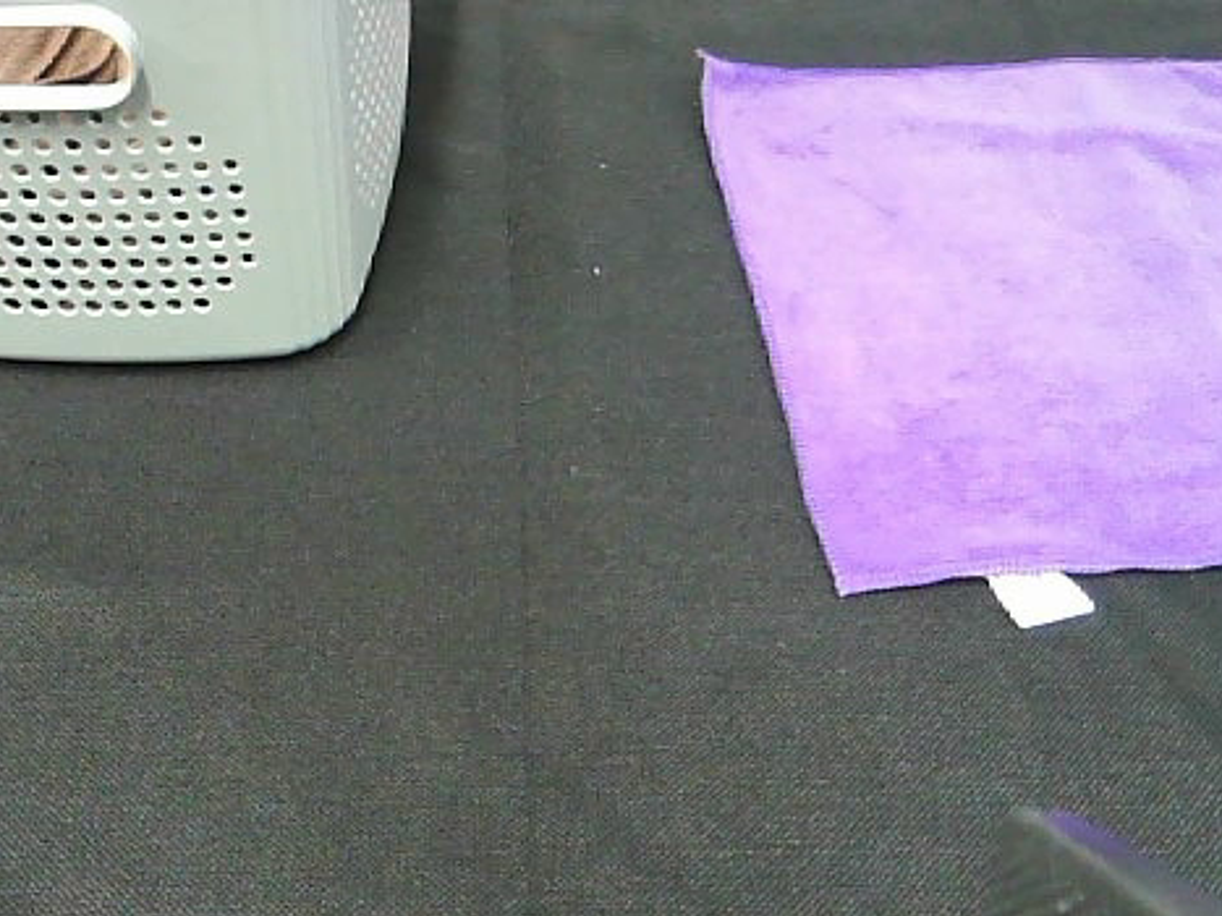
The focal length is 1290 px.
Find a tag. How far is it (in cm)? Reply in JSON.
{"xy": [1040, 600], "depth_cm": 39.9}
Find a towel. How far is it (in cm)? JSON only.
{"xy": [1034, 276], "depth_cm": 48.6}
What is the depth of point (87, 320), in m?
0.438
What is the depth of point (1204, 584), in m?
0.403
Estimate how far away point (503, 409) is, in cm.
44.6
